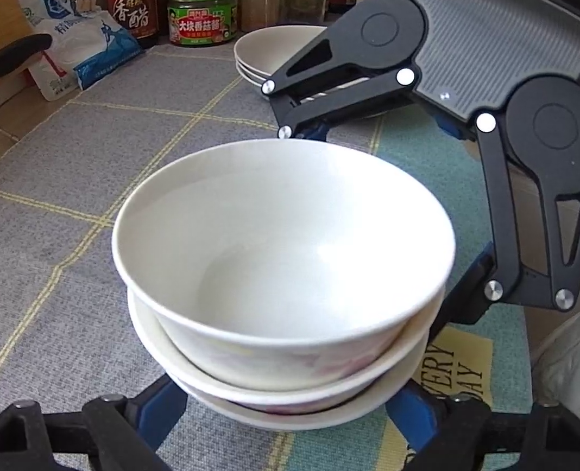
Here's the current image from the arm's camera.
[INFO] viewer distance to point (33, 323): 19 centimeters.
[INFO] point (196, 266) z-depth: 15 centimeters.
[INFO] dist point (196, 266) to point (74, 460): 11 centimeters.
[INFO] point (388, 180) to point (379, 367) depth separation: 5 centimeters.
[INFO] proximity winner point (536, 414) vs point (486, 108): Point (536, 414).
